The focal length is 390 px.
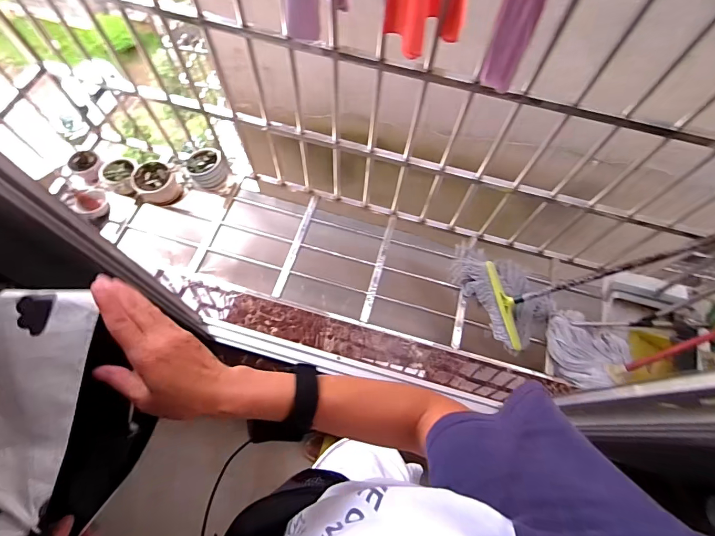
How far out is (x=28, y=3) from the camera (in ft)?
3.61

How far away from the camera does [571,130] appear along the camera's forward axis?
944 mm

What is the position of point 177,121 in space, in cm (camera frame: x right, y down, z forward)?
(-69.2, -57.0, 147.5)

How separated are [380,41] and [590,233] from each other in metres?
0.99

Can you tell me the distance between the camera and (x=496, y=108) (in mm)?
947

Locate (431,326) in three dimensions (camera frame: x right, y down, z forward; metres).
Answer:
(0.350, 0.275, 1.833)

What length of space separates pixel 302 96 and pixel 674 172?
3.401ft

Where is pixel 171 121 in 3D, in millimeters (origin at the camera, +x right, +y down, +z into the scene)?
(-727, -579, 1497)

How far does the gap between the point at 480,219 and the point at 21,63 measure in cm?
166.8

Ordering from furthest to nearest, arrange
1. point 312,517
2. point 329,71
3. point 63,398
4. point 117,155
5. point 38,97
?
1. point 117,155
2. point 38,97
3. point 329,71
4. point 312,517
5. point 63,398

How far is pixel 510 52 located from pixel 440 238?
840mm

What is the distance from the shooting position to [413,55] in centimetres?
81.6

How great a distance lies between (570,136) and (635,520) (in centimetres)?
100.4

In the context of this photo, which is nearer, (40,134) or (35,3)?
(35,3)

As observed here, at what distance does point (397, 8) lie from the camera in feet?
2.50

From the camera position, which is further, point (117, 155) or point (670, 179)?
point (117, 155)

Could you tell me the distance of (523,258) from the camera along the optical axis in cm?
147.1

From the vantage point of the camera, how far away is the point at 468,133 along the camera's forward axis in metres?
1.05

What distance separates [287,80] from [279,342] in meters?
0.78

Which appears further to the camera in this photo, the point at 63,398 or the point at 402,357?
the point at 402,357

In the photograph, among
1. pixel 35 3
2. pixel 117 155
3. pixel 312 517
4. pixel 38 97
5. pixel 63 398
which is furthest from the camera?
pixel 117 155

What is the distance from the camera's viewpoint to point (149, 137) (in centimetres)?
159.1

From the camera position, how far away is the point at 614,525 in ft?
0.58
